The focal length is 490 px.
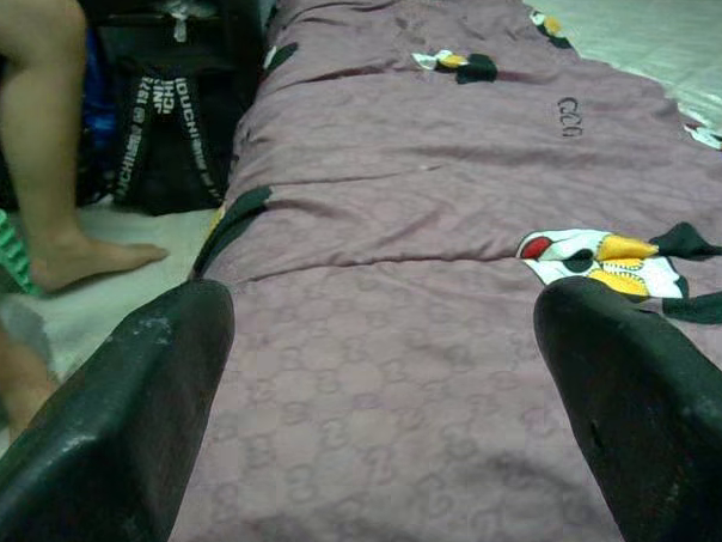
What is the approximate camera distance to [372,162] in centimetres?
44.2

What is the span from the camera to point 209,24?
39.77 inches

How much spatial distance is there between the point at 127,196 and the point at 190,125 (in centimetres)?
22.4

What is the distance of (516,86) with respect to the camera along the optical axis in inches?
24.72

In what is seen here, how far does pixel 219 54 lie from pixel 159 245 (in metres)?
0.425

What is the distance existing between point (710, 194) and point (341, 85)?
0.428m

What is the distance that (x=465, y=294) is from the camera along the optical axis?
0.296 m

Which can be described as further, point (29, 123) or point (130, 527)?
point (29, 123)

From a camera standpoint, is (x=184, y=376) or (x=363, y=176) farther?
(x=363, y=176)

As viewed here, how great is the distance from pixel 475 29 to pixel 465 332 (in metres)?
0.733

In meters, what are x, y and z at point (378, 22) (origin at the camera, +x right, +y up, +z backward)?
(0.030, 0.443, -0.866)

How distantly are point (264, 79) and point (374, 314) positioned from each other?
0.590 metres

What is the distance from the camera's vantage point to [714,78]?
2.492 feet

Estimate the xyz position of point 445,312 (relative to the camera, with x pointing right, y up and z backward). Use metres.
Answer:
(0.048, -0.024, -0.282)

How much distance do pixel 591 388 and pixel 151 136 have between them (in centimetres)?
109.4

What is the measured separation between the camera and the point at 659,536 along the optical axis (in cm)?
6.4

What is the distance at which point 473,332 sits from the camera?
0.885 feet

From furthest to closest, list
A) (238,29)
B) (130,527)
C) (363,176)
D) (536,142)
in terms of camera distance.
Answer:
1. (238,29)
2. (536,142)
3. (363,176)
4. (130,527)

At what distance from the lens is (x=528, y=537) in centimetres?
19.7

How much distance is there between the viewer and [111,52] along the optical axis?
3.306 ft

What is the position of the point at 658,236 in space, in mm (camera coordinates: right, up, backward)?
(215, 25, -353)

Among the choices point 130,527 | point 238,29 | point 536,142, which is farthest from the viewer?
point 238,29

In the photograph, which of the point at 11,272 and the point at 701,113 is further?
the point at 11,272
